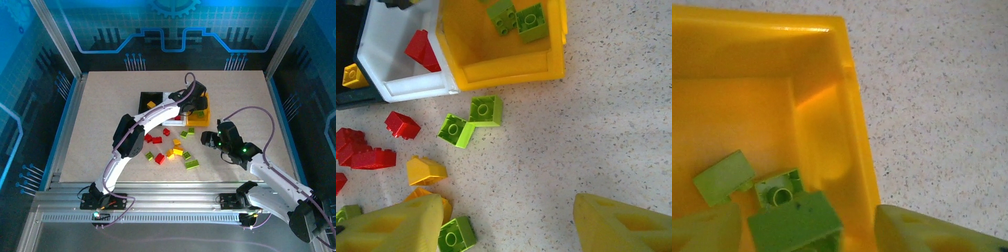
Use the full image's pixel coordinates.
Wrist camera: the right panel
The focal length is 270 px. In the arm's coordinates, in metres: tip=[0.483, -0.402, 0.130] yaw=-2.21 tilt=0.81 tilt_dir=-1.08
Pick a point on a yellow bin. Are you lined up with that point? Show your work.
Yellow bin: pixel (855, 126)
Spot straight below the gripper: (747, 201)
Offset right in the image ≈ 0.041 m
Offset up in the image ≈ 0.042 m
Image right, in the arm's axes = (cos(yaw), sin(yaw)) = (cos(-2.21), sin(-2.21)) = (-0.597, -0.803)
Image up, in the arm's axes = (-sin(yaw), cos(yaw)) = (0.803, -0.597)
Move = offset right · image right + offset up · image up = 0.041 · (-0.597, -0.803) + 0.042 · (0.803, -0.597) = (0.009, -0.058) m
Goal = tip + move = (0.483, -0.402) + (0.009, -0.058) = (0.492, -0.460) m
Length of the move = √(0.009² + (-0.058)²) = 0.059 m
Lined up (within 0.02 m)? 0.059 ≥ 0.02, so no
